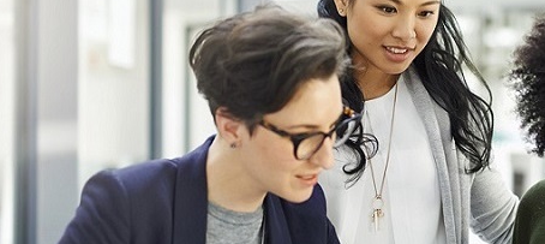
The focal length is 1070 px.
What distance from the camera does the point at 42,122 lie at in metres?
4.20

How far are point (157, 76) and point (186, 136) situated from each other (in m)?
0.37

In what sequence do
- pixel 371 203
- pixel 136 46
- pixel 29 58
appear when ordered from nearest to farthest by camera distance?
pixel 371 203, pixel 29 58, pixel 136 46

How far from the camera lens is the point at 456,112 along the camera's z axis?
7.13ft

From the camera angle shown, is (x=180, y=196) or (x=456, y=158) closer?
(x=180, y=196)

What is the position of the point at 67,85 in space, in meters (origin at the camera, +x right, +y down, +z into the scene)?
(-0.81, -0.14, 4.31)

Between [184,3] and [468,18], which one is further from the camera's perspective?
[468,18]

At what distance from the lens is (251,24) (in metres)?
1.67

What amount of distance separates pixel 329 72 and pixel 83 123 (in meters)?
3.11

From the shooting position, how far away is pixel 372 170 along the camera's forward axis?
214cm

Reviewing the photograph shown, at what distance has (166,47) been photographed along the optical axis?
517 cm

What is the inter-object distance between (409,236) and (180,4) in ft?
10.9

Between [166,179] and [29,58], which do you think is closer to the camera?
[166,179]

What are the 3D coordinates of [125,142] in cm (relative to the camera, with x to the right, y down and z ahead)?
(-67, 9, 495)

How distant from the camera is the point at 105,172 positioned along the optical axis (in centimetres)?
171

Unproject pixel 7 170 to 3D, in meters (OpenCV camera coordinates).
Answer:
(-1.02, 0.19, 4.20)

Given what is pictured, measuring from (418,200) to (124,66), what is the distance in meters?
2.98

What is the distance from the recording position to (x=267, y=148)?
1.65 meters

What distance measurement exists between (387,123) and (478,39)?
31.3 ft

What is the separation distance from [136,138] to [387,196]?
3030mm

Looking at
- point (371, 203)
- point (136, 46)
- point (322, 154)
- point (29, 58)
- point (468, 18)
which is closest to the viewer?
point (322, 154)

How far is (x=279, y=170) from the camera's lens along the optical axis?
165 cm

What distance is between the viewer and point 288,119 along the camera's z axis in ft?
5.31
